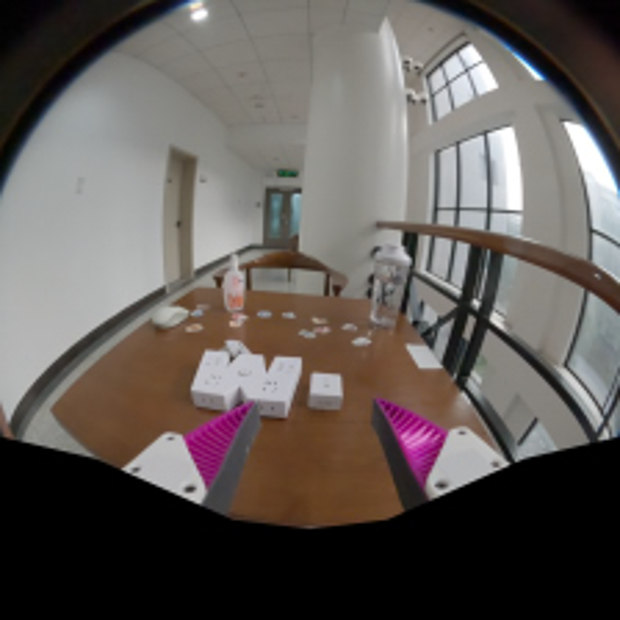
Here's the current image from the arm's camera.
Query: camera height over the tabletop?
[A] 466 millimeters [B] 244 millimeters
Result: B
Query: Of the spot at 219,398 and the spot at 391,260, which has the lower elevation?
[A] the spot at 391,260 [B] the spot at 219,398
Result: B
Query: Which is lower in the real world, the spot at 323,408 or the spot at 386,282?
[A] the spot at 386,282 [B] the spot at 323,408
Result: B
